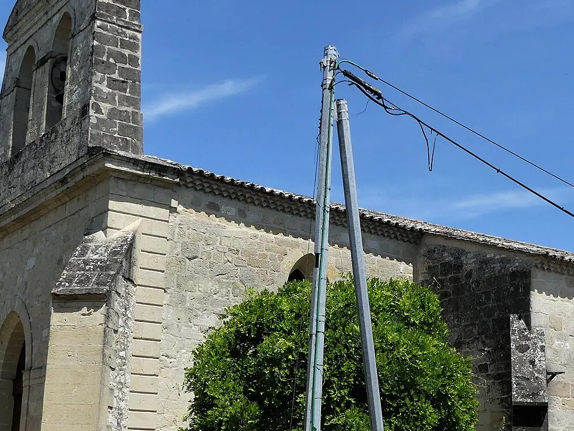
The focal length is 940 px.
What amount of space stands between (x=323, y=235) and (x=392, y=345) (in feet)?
6.72

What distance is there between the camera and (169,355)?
15958 mm

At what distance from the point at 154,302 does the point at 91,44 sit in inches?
198

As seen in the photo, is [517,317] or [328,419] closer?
[328,419]

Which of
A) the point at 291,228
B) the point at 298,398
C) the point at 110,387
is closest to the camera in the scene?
the point at 298,398

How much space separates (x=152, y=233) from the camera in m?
16.3

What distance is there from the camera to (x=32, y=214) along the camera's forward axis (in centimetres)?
1866

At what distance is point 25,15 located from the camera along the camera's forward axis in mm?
21070

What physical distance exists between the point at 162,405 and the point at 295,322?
170 inches

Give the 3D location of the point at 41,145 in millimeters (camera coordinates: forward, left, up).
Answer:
(18978, 4750, 1348)

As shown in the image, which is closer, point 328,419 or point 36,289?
point 328,419

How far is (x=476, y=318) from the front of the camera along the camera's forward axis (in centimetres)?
1789

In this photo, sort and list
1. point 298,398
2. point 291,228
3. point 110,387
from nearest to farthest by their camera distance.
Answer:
point 298,398 < point 110,387 < point 291,228

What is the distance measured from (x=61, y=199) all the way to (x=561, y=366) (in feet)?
32.8

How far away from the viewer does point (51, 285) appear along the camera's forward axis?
17.5m

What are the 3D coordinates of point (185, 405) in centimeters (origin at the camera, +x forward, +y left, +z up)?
(1597, 170, -319)

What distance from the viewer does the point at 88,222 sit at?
54.9ft

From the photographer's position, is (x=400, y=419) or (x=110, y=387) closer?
(x=400, y=419)

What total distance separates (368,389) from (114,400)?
5453 millimetres

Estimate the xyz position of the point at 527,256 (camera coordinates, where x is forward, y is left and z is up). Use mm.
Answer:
(18022, -4668, -793)

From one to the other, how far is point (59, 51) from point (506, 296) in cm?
1019

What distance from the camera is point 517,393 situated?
16059 mm

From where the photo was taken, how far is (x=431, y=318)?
552 inches
